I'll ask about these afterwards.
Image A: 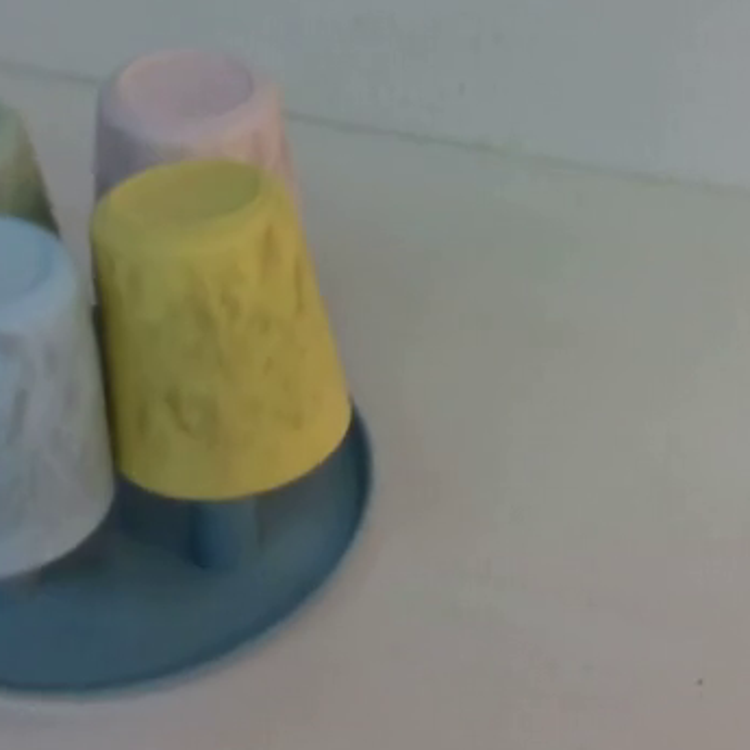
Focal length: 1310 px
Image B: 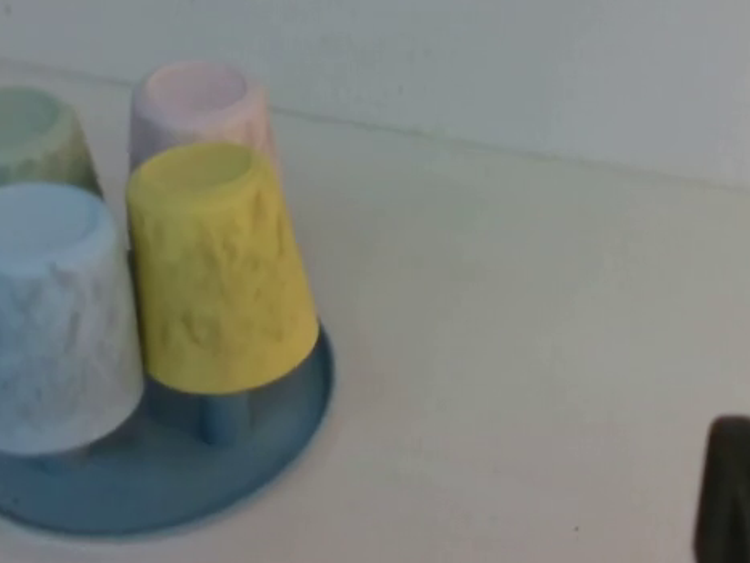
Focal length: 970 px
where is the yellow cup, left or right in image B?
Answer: left
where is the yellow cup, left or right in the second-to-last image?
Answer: left
